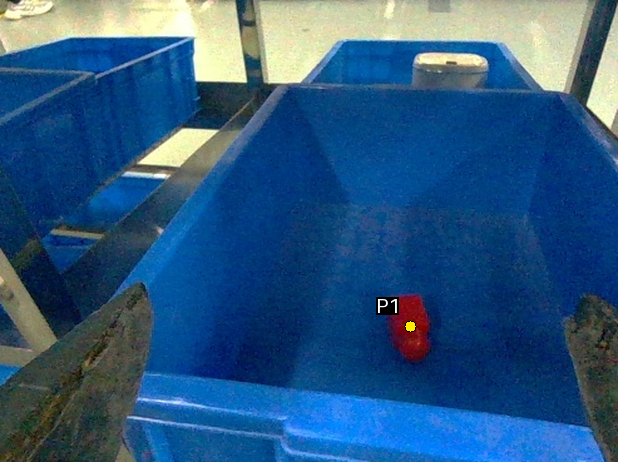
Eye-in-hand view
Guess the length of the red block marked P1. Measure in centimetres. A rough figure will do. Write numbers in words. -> Six centimetres.
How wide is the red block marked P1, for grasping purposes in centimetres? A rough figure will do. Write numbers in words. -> Four centimetres.
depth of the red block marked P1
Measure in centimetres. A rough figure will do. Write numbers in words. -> Forty-five centimetres.
